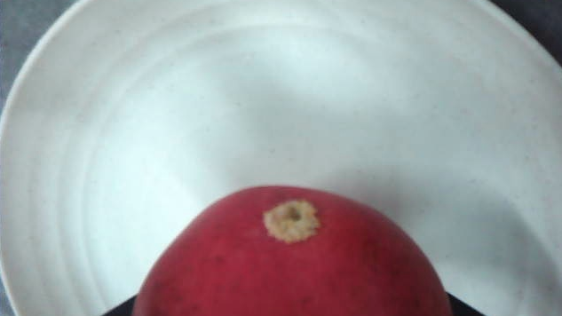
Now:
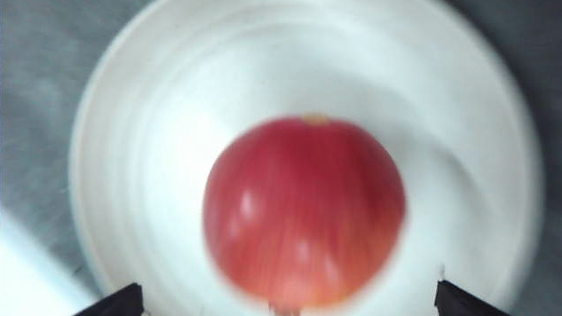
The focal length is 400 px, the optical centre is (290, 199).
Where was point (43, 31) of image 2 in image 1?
out of view
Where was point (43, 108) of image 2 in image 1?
out of view
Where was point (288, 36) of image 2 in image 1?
[271, 42]
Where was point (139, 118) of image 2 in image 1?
[79, 150]
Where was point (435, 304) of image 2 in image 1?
on the gripper
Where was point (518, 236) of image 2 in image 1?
out of view
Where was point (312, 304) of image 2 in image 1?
out of view
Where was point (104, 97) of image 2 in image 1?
[27, 126]
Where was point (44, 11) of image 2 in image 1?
out of view
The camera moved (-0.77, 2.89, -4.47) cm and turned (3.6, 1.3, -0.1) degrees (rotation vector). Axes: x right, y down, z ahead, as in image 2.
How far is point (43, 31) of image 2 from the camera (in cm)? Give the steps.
Same point in image 1: out of view, so can't triangulate
Depth by eye ~ 19.6 cm
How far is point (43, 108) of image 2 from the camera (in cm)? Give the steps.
Same point in image 1: out of view, so can't triangulate
Depth by eye ~ 20.9 cm
